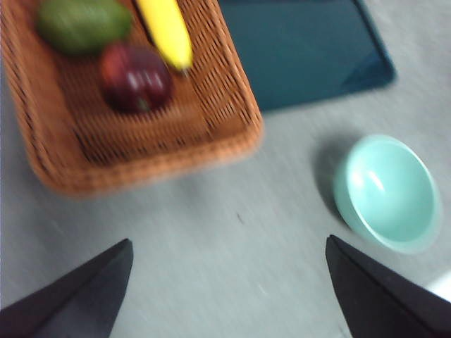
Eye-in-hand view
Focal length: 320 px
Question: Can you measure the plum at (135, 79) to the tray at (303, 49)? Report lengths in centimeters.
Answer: Approx. 25.3cm.

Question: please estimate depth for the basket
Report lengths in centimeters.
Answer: Approx. 25.8cm.

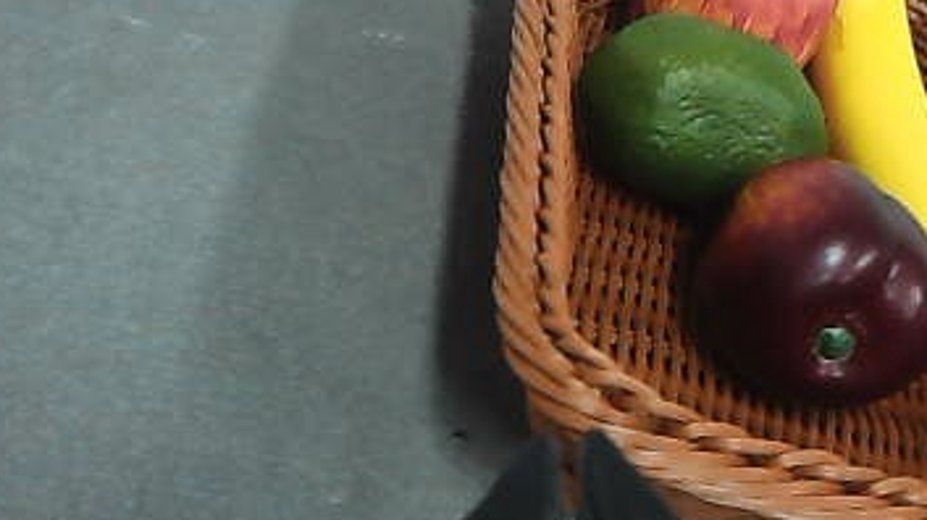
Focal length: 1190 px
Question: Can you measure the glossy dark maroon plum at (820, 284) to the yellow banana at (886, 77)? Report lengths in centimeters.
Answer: Approx. 14.0cm.

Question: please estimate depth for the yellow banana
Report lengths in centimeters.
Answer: Approx. 41.1cm.

